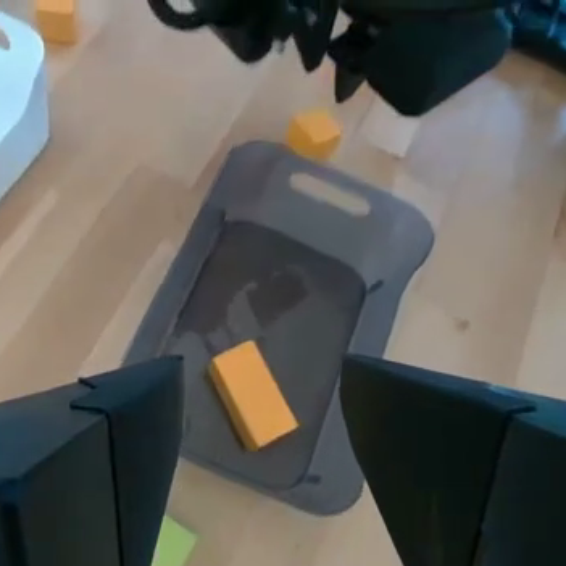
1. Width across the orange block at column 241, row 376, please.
Approximately 3.3 centimetres
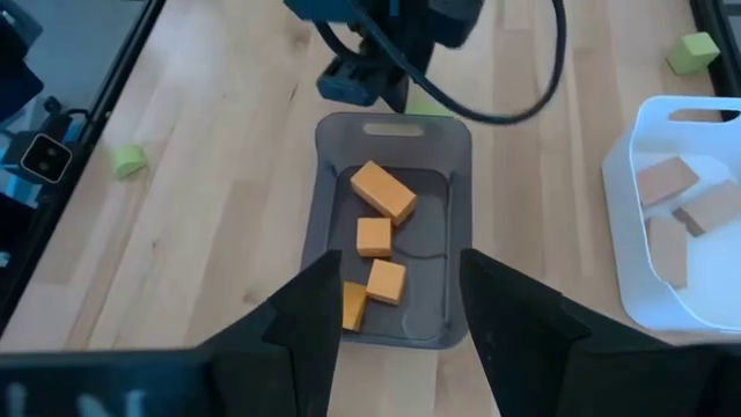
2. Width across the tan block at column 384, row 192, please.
Approximately 3.4 centimetres
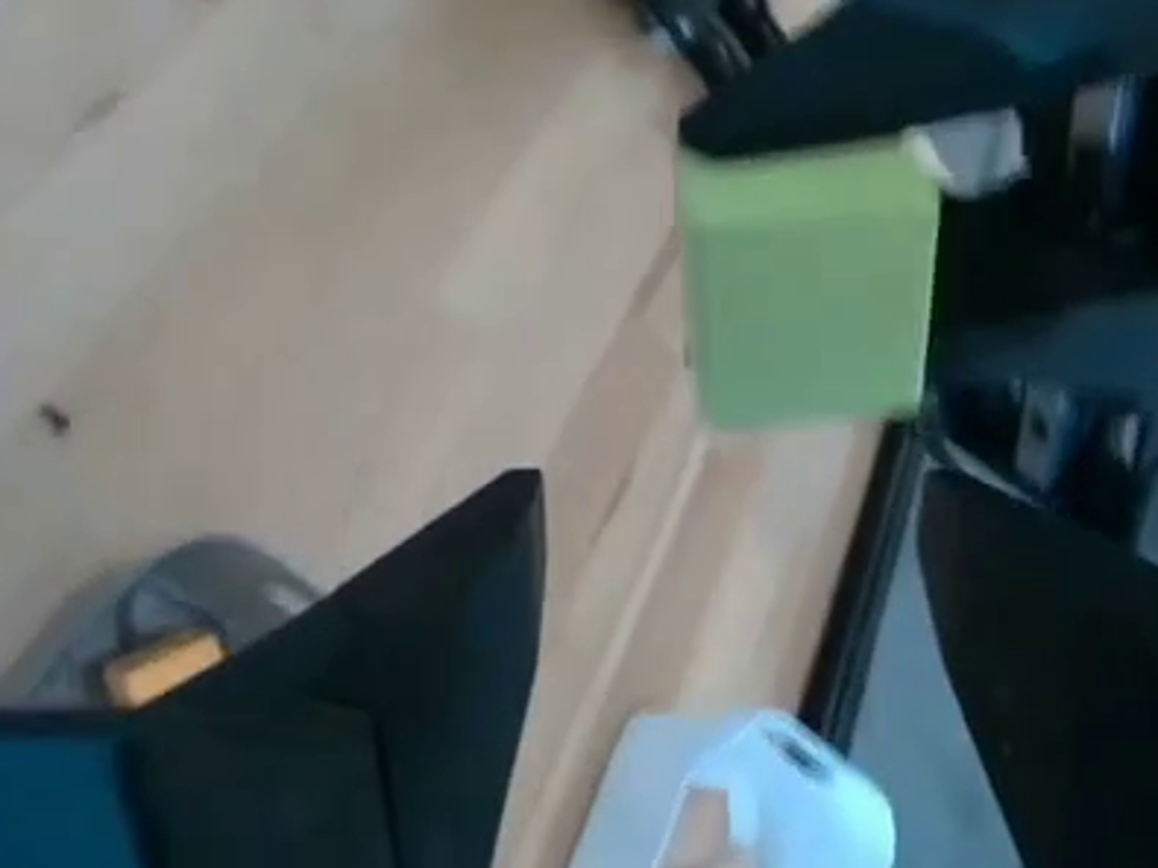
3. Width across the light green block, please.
Approximately 3.0 centimetres
